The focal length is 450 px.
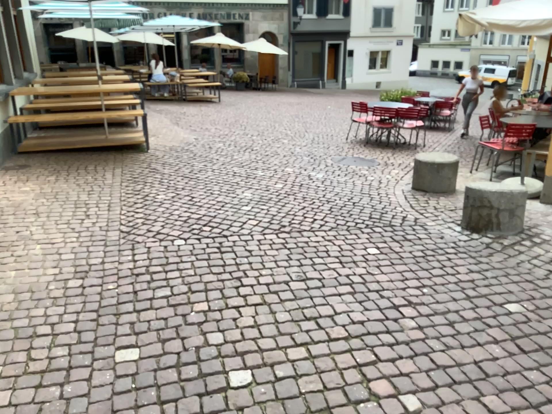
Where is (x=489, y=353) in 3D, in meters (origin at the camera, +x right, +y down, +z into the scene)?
(1.11, 0.74, 2.31)

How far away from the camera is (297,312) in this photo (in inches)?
104

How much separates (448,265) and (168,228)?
2261mm

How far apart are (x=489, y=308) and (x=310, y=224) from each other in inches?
68.2

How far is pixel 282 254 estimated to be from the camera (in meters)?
3.43

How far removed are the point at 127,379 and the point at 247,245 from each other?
1623mm

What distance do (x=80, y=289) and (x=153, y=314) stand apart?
1.99 feet

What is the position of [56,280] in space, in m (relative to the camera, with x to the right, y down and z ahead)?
(-1.41, 0.48, 2.98)

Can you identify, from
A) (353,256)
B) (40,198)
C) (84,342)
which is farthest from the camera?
(40,198)

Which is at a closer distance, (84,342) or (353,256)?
(84,342)

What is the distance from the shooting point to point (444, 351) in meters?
2.32

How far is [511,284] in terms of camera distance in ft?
9.88

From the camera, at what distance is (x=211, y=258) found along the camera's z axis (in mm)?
3328

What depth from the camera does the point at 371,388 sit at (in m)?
2.05

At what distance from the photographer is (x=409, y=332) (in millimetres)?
2480

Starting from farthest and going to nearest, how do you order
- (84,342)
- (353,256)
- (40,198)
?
(40,198) → (353,256) → (84,342)

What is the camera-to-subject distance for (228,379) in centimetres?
210

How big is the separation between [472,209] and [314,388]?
8.52ft

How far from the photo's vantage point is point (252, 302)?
9.03 ft

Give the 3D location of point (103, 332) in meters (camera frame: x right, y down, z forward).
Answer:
(-0.90, 0.67, 2.44)

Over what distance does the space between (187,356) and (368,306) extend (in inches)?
44.0
